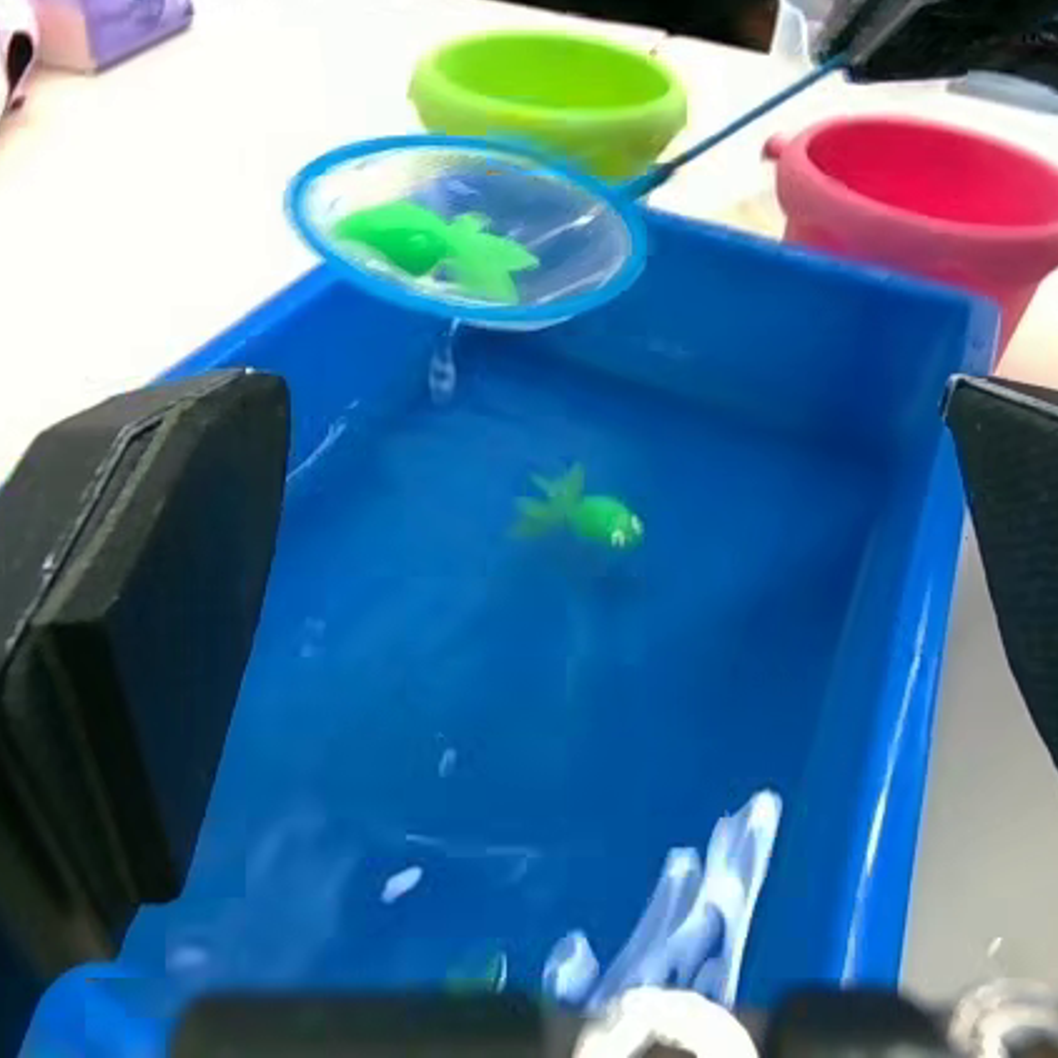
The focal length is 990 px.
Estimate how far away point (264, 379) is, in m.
0.091
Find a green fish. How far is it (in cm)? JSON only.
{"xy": [424, 244], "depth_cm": 22.0}
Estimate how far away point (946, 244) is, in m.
0.299
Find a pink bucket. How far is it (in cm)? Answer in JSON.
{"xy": [893, 211], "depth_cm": 30.3}
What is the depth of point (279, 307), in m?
0.256
